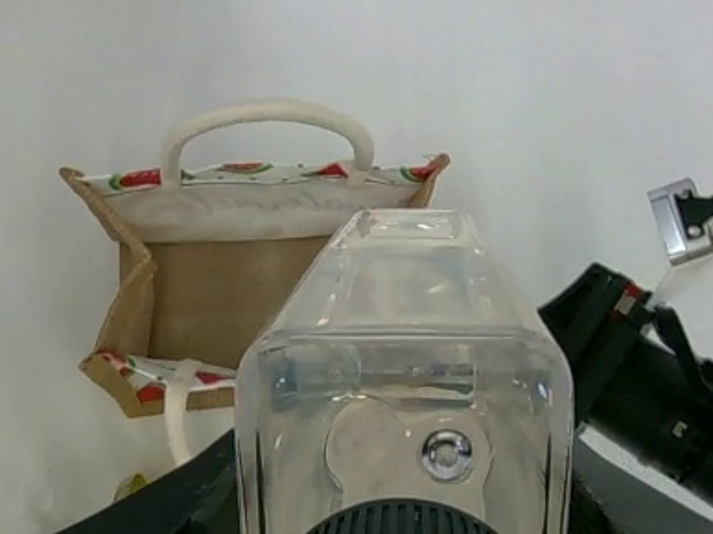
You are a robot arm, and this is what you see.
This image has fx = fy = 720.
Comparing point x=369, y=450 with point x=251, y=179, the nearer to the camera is point x=369, y=450.
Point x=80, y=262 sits 0.552m from the camera.
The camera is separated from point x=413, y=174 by 0.429m.
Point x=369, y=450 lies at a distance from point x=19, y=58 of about 0.597m.
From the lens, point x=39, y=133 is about 0.579m away.
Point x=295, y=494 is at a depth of 0.100m.
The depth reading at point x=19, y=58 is 0.596m.
